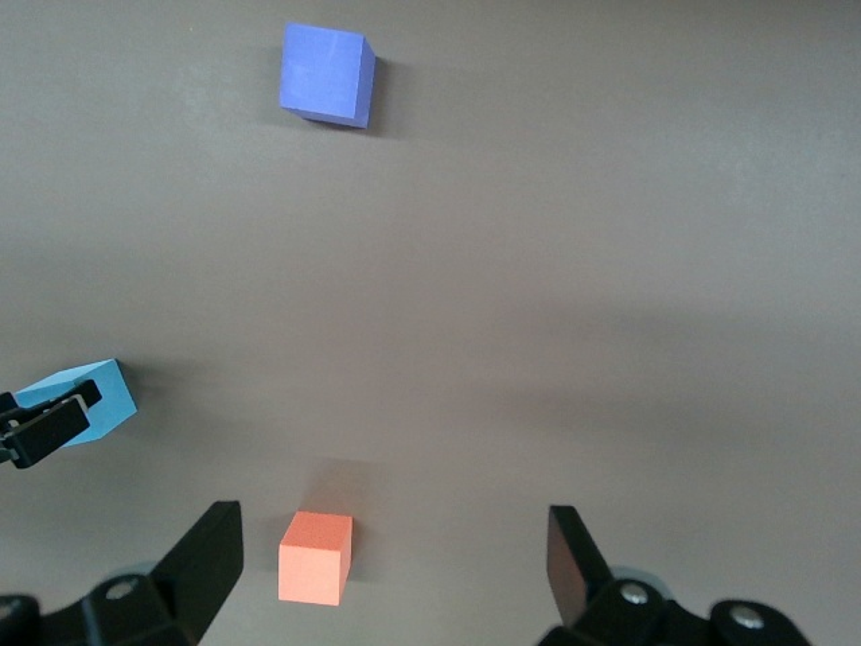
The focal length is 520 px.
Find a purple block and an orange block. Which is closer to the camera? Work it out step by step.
Purple block: pixel (326, 74), depth ≈ 38.5 cm
Orange block: pixel (316, 557), depth ≈ 49.9 cm
Depths: 38.5 < 49.9
Closer to the camera: purple block
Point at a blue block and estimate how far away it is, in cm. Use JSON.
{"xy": [98, 399], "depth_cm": 46.4}
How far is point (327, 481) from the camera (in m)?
0.539
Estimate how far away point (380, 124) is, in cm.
45.2
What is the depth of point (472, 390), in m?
0.509
